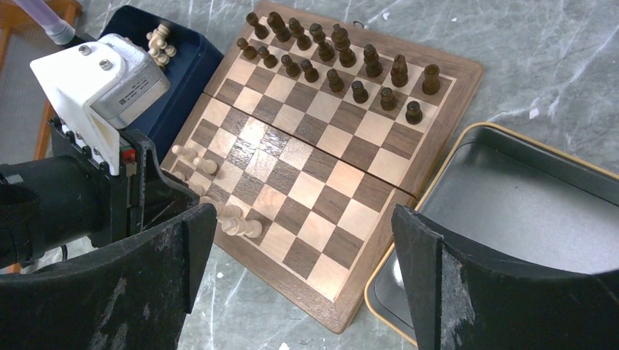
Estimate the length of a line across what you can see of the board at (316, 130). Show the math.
Physical span ≈ 28.6 cm
Opposite edges: (244, 264), (370, 31)
Span in the image = √((370 − 244)² + (264 − 31)²) = 265 px
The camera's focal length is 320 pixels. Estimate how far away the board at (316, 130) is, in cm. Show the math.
Distance = focal length × physical span / span in the image = 320 × 28.6 / 265 = 34.5 cm
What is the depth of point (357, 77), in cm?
33.7
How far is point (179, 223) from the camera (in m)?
0.114
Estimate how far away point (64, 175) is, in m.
0.193
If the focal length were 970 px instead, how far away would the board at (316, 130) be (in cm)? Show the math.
Distance = focal length × physical span / span in the image = 970 × 28.6 / 265 = 104.7 cm
